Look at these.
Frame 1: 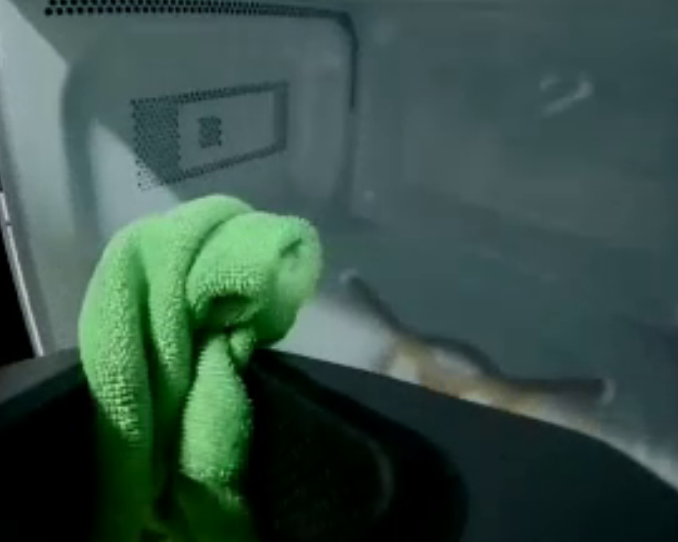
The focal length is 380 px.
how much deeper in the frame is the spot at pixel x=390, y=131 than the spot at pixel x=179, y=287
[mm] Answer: roughly 219 mm
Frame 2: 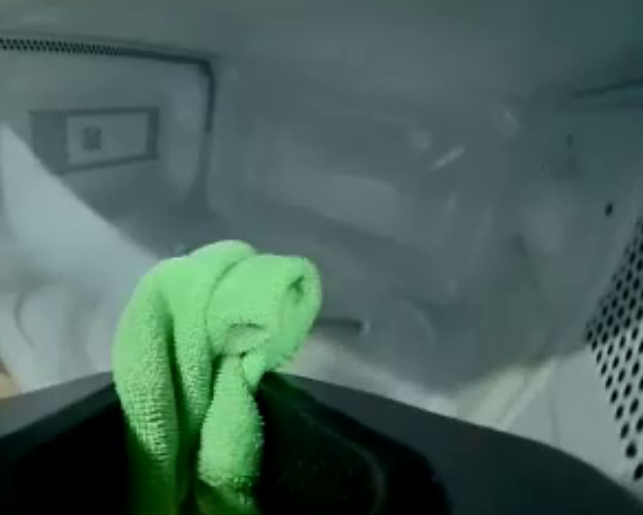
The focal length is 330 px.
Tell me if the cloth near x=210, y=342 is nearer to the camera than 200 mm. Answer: yes
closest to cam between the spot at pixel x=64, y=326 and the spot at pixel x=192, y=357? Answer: the spot at pixel x=192, y=357
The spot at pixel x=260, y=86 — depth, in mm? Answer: roughly 298 mm
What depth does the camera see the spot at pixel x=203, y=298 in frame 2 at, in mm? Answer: roughly 96 mm
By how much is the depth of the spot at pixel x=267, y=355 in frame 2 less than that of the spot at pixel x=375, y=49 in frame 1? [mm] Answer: 178 mm
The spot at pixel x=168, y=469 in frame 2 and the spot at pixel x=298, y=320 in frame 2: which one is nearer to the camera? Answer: the spot at pixel x=168, y=469 in frame 2
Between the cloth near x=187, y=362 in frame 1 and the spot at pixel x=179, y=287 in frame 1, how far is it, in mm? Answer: roughly 18 mm
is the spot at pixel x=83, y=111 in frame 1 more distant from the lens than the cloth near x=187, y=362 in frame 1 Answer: yes
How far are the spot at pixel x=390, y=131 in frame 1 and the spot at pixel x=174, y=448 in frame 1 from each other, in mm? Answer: roughly 282 mm
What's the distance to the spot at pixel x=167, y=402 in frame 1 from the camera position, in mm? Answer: roughly 84 mm
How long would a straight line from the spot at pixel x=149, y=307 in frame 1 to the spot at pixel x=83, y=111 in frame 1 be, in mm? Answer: roughly 113 mm
